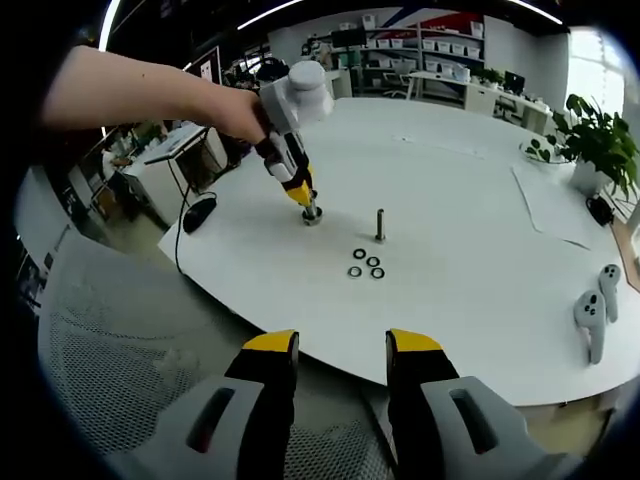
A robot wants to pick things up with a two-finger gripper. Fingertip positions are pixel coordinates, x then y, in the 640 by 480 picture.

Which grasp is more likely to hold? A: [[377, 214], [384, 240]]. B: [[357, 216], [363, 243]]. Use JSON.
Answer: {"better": "A", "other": "misses"}

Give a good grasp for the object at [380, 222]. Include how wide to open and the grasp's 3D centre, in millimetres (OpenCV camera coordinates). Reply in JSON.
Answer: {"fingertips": [[375, 215], [386, 239]], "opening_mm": 50, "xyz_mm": [70, -19, 303]}

